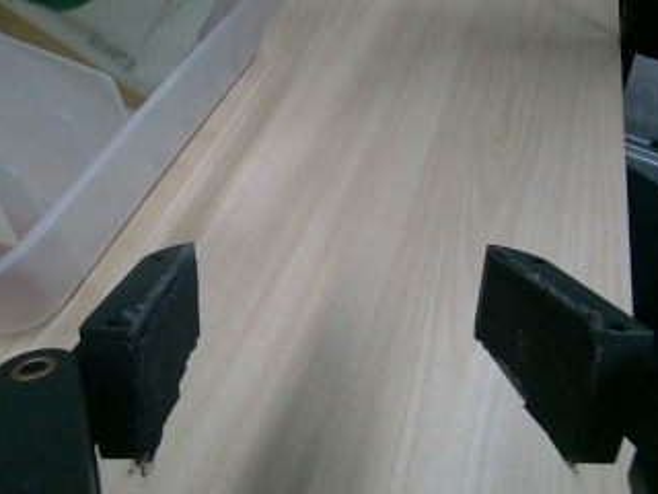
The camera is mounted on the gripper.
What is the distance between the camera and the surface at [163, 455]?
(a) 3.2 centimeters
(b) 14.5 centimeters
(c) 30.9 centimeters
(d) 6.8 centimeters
(b)
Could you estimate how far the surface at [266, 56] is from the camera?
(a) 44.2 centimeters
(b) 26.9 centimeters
(b)
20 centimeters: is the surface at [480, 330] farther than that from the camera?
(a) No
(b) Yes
(a)
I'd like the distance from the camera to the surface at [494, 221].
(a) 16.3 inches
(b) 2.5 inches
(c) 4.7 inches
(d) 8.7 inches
(d)
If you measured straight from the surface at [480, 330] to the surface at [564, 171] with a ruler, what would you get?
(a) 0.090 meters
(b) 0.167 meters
(b)
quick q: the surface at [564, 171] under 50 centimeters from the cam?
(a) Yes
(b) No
(a)
